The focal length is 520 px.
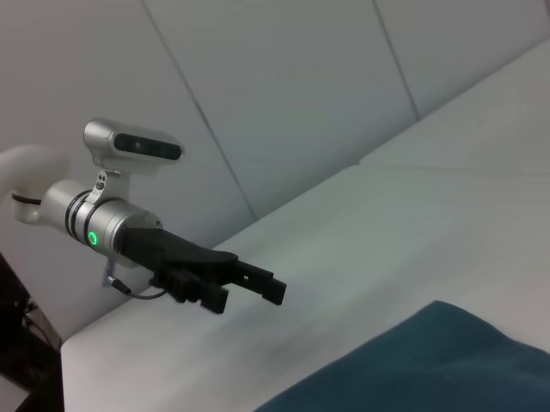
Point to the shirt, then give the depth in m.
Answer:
[429, 360], 0.378 m

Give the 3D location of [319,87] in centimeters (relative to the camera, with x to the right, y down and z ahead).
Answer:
(7.6, -23.3, 100.4)

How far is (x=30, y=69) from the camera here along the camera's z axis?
2.729 feet

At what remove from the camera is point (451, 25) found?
1.084m

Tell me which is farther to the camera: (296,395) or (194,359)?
(194,359)

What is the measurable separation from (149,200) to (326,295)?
1.520ft

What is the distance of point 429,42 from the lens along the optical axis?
107.3 cm

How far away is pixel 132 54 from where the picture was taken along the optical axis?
0.879 metres

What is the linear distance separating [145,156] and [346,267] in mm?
267

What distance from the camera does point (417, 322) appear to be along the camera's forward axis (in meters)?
0.399

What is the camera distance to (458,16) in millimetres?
1085

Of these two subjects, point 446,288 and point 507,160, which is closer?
point 446,288

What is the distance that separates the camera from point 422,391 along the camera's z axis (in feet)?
1.170

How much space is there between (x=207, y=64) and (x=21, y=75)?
29.8cm

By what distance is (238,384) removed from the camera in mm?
508

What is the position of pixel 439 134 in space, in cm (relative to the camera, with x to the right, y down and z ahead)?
(28.2, -13.2, 92.3)

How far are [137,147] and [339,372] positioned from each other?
295mm
